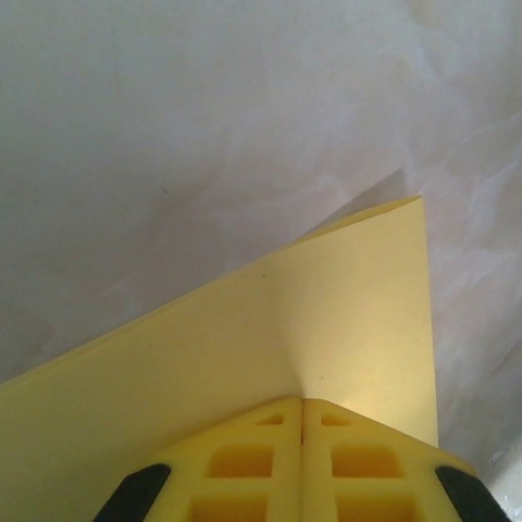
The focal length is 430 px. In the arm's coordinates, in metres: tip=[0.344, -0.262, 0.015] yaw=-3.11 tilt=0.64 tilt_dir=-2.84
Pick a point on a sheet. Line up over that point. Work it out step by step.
Sheet: at (285, 325)
Going straight down, the gripper lands at: (298, 417)
Error right in the image ≈ -0.003 m
Error up in the image ≈ 0.023 m
Image right, in the arm's axes = (cos(yaw), sin(yaw)) = (cos(-3.11), sin(-3.11)) = (-1.000, -0.032)
Image up, in the arm's axes = (-sin(yaw), cos(yaw)) = (0.032, -1.000)
Move = error right * image right + error up * image up = -0.003 * (-1.000, -0.032) + 0.023 * (0.032, -1.000) = (0.004, -0.023) m
New position = tip + move = (0.344, -0.262) + (0.004, -0.023) = (0.348, -0.285) m
Distance to move = sqrt(0.004^2 + (-0.023)^2) = 0.023 m
Already lined up (within 0.02 m)? 0.023 >= 0.02, so no
